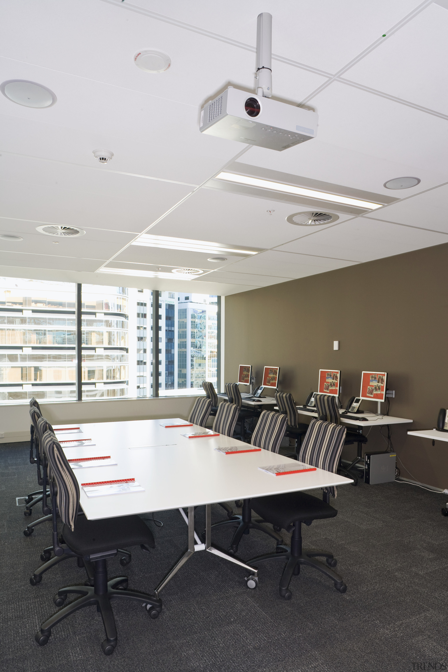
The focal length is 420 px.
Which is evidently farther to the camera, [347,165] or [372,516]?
[372,516]

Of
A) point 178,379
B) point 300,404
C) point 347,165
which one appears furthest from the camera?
point 178,379

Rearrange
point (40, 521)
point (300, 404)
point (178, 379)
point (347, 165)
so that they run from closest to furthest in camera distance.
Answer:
point (347, 165), point (40, 521), point (300, 404), point (178, 379)

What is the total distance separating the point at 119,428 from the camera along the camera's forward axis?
489 cm

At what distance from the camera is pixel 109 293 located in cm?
873

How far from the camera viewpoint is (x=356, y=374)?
6246 millimetres

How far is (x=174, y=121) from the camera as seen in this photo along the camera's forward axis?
2355mm

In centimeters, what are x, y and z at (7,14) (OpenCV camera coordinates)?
(-83, -123, 162)

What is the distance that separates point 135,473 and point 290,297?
5270 mm

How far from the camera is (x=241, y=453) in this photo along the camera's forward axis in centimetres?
371

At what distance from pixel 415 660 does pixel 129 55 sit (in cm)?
328

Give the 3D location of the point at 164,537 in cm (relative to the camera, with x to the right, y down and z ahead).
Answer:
(-53, 180, 379)

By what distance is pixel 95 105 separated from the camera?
7.27ft

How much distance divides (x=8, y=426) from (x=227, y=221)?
5.90m

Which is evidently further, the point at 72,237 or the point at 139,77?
the point at 72,237

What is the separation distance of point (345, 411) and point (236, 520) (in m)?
2.56

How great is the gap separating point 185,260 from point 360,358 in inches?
114

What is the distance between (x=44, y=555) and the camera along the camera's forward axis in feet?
10.8

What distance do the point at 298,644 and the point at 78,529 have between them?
143 centimetres

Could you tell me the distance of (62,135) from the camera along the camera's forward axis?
8.22ft

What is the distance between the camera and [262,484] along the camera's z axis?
9.13 feet

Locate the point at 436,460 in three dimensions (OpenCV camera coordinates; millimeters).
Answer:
(2539, 1481, 5055)
